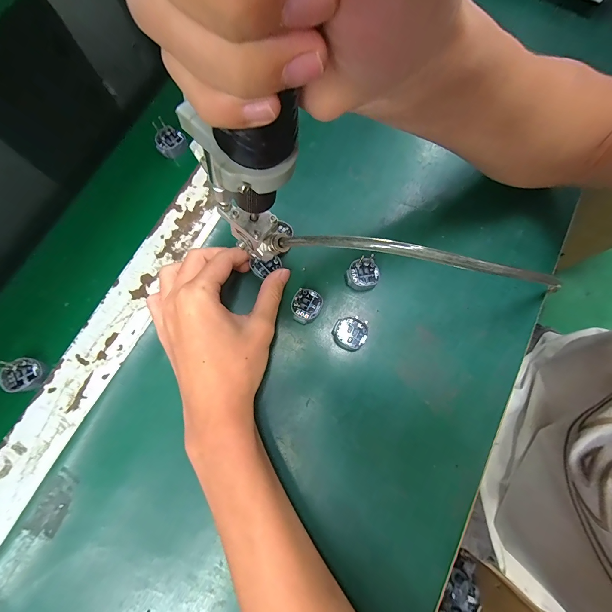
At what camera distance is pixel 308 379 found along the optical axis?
10.02 inches

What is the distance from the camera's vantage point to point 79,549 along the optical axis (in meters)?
0.221

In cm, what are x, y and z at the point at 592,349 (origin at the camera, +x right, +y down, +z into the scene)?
(28.3, 4.3, 30.4)

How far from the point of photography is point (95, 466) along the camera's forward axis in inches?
9.12

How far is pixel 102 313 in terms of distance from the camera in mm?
262

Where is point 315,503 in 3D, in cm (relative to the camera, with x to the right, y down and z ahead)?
(0.7, 14.9, 23.3)

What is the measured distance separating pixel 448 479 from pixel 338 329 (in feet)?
0.467

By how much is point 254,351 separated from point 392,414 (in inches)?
4.84

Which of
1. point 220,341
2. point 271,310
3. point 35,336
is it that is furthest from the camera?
point 35,336

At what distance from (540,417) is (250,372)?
1.213 feet

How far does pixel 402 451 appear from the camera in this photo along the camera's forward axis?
0.241 metres

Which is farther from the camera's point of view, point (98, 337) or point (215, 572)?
point (98, 337)

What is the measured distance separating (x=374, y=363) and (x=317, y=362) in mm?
48

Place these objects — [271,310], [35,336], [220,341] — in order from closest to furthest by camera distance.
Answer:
[220,341] → [271,310] → [35,336]

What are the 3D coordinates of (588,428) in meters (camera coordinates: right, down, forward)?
(0.237, 0.103, 0.258)

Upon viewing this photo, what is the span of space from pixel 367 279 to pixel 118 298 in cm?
21.5

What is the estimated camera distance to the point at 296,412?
0.813 feet

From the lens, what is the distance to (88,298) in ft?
0.910

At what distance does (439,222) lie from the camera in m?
0.294

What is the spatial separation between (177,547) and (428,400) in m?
0.220

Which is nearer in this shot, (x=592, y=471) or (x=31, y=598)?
(x=31, y=598)

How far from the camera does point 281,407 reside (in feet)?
0.814

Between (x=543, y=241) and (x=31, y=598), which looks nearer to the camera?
(x=31, y=598)
